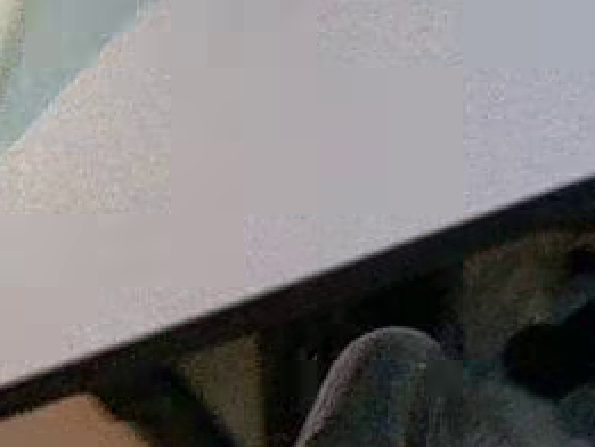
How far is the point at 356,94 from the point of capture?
36.8 centimetres

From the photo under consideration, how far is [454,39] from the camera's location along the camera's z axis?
1.219 feet

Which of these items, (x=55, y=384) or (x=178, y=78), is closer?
(x=55, y=384)

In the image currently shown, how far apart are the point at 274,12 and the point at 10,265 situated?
166 mm

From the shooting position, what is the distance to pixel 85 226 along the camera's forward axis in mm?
369

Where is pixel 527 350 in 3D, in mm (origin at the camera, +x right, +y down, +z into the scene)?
(198, 109, 779)

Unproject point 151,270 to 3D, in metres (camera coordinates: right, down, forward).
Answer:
(-0.049, 0.017, 0.333)

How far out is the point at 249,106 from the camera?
0.39 metres

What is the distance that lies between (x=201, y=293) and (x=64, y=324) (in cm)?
5.1

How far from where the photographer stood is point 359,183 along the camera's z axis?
32.6 cm

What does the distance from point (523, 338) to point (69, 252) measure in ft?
1.71

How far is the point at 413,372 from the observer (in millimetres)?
88

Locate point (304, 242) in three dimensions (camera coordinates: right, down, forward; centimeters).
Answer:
(0.3, 0.7, 31.4)

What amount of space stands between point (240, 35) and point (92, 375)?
0.633 feet

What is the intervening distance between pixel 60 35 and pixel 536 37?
0.26 meters

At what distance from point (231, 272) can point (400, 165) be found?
68mm

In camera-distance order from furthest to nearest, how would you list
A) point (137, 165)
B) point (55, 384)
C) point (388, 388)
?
point (137, 165) → point (55, 384) → point (388, 388)

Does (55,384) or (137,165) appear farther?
(137,165)

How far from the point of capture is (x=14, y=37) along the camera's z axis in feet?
1.72

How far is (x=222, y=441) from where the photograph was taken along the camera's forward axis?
39.6 centimetres

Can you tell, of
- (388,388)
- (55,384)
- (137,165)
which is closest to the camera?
(388,388)

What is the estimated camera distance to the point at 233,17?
45.7 cm
